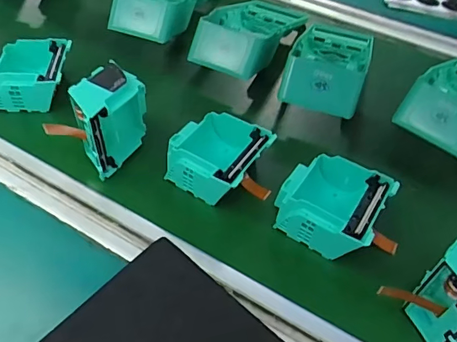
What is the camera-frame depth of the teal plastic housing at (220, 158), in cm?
38.1
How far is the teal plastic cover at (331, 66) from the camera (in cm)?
49.3
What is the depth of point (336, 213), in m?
0.34
